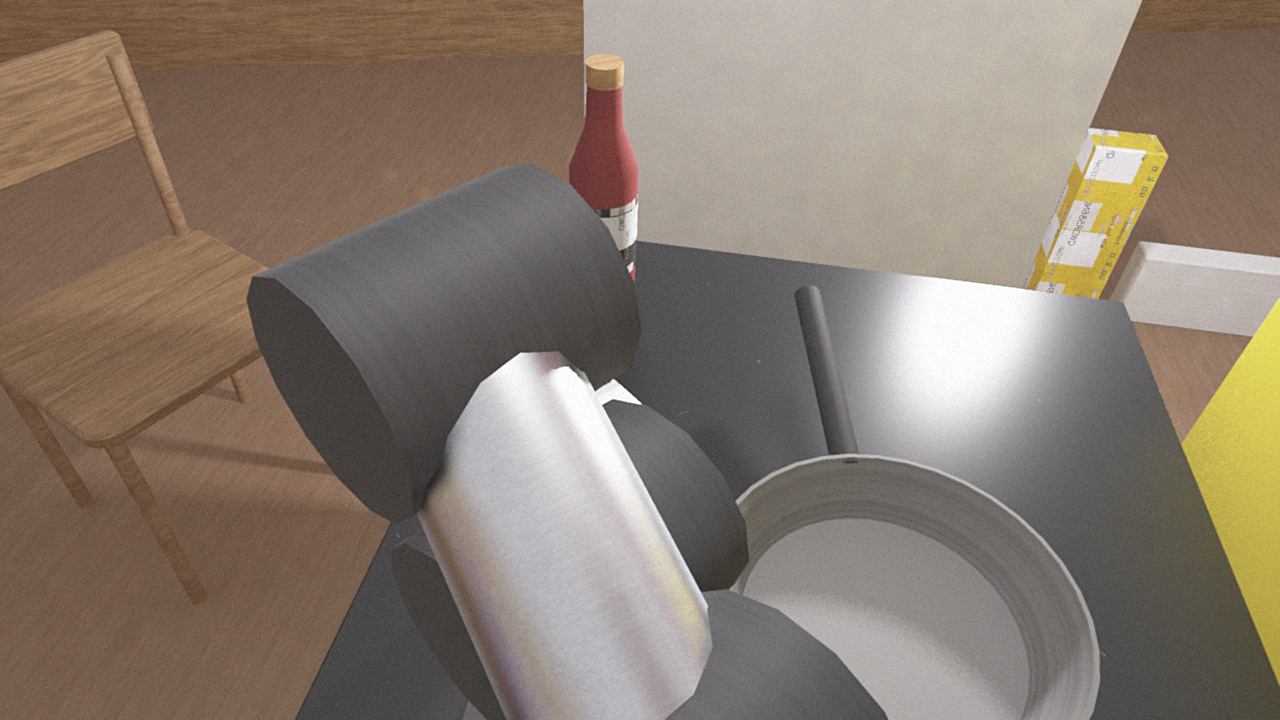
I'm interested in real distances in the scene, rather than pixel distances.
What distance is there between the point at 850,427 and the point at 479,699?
36.8 cm

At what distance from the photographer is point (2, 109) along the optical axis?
1343 millimetres

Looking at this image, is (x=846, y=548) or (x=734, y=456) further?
(x=734, y=456)

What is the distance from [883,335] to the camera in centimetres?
79.7

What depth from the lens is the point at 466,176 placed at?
9.110 feet

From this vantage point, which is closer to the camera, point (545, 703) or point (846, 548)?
point (545, 703)

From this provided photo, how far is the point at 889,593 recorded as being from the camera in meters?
0.584

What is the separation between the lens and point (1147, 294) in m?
2.261

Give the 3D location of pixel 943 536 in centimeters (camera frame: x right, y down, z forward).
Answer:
(21.8, 12.7, 61.5)

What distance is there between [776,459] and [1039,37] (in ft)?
2.101

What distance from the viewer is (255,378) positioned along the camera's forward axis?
204.4cm

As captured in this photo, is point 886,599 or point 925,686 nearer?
point 925,686

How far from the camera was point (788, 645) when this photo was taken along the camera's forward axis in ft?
0.930

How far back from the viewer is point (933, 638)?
56.0cm

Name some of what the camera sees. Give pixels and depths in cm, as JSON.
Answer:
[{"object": "pan", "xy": [916, 576], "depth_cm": 59.5}]

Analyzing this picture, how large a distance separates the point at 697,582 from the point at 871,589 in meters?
0.279

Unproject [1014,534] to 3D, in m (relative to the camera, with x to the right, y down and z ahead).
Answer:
(0.256, 0.119, 0.584)

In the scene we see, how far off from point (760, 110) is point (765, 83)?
36 millimetres
